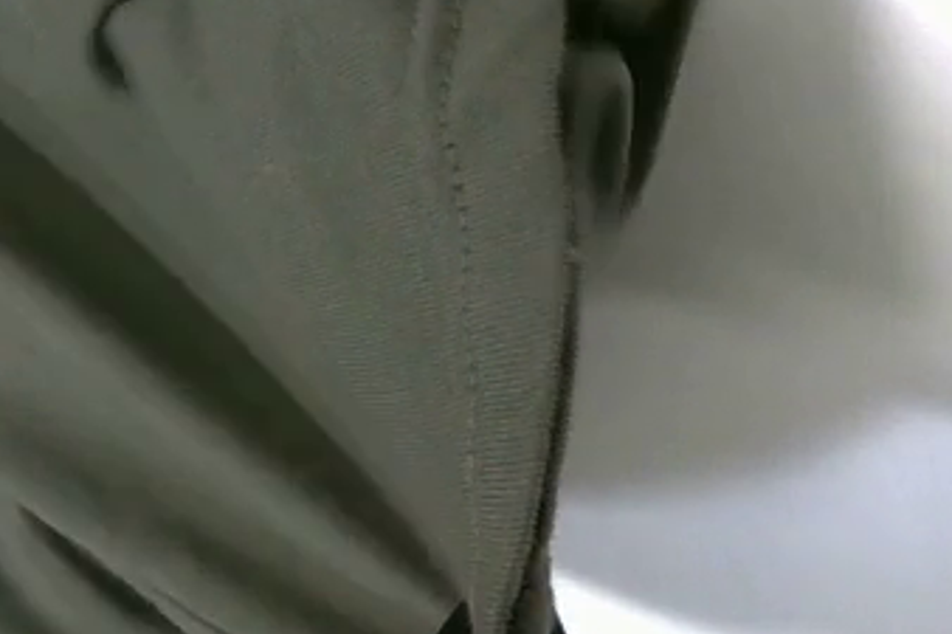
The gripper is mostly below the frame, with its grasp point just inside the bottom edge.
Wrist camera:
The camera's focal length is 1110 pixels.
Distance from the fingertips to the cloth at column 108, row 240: 5.4 inches.
